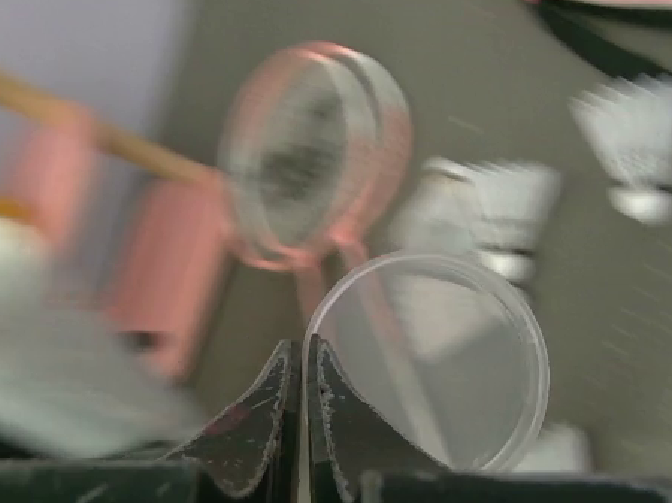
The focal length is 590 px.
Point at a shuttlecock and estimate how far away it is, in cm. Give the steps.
Location: (515, 199)
Edge pixels: (472, 222), (544, 224)
Size in the image = √((544 − 472)² + (224 − 222)²) = 72 px
Actual size ≈ 5.3 cm
Depth = focal length × actual size / size in the image = 590 × 5.3 / 72 = 43.4 cm
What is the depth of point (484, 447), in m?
0.17
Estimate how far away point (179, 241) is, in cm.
66.5
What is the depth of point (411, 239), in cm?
45.7
